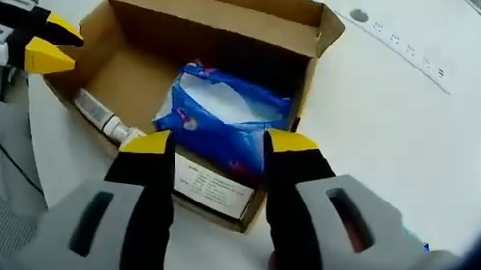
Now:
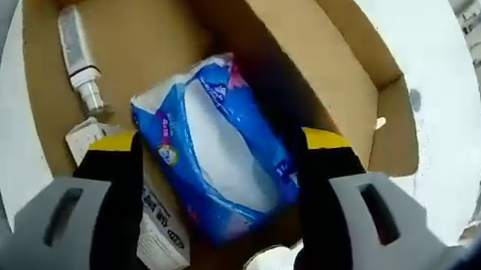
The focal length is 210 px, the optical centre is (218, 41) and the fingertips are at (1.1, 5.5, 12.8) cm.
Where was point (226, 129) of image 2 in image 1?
[218, 93]
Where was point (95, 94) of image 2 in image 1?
[126, 130]
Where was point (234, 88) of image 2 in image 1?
[210, 71]
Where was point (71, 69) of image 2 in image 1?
[101, 124]
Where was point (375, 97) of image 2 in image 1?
[314, 30]
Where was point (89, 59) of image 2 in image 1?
[110, 111]
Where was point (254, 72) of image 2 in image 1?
[217, 60]
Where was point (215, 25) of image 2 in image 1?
[178, 56]
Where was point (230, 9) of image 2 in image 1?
[183, 38]
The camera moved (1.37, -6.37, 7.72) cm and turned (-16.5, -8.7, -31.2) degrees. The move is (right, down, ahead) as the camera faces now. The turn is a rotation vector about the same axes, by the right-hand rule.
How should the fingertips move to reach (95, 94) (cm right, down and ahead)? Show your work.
Match in image 1: (126, 130)
Lens distortion: large, but it has little effect on this depth
Corrected for the turn = (126, 130) rotated by (16.5, 8.7, 31.2) degrees = (150, 19)
Disparity in y = 19 − 94 = -75 px
Pixels from centre = 19 − 41 = -22 px
Depth = (focal length × move down − pixels from centre × move ahead) / disparity = (210 × (-6.37) − (-22) × 7.72) / (-75) = (-1337.7 − (-169.84)) / (-75) = -1167.86 / (-75) = 15.6 cm
Right of the camera ≈ -10.7 cm
Down from the camera ≈ 4.7 cm
From the fingertips = (right, down, depth) − fingertips = (-10.7, 4.7, 15.6) − (1.1, 5.5, 12.8) = (-11.8, -0.8, 2.8) cm
Between the fingers? no
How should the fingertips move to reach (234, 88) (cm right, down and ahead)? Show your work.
Match in image 1: (210, 71)
Lens distortion: small
Corrected for the turn = (210, 71) rotated by (16.5, 8.7, 31.2) degrees = (242, 13)
Disparity in y = 13 − 88 = -75 px
Pixels from centre = 13 − 41 = -28 px
Depth = (focal length × move down − pixels from centre × move ahead) / disparity = (210 × (-6.37) − (-28) × 7.72) / (-75) = (-1337.7 − (-216.16)) / (-75) = -1121.54 / (-75) = 15.0 cm
Right of the camera ≈ 1.1 cm
Down from the camera ≈ 3.5 cm
From the fingertips = (right, down, depth) − fingertips = (1.1, 3.5, 15.0) − (1.1, 5.5, 12.8) = (0.0, -2.0, 2.2) cm
Between the fingers? no
